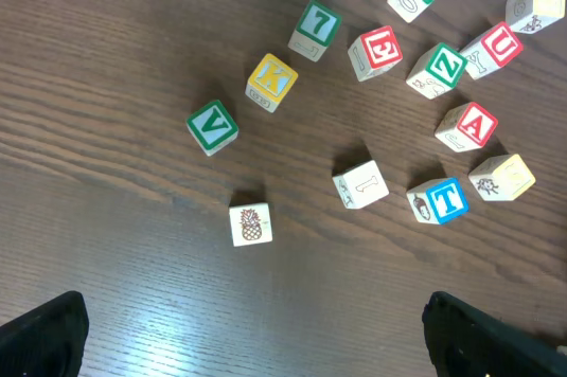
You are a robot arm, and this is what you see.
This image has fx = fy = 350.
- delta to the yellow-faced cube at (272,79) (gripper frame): right: 0.016 m, then up: 0.032 m, then forward: 0.209 m
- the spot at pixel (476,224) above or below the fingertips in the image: above
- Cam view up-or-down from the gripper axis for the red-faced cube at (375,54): up
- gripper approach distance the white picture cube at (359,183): 0.178 m
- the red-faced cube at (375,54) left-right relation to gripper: right
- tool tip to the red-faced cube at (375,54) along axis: 0.229 m
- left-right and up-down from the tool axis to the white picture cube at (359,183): right: 0.085 m, then down: 0.043 m
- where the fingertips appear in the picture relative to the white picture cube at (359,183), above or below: below
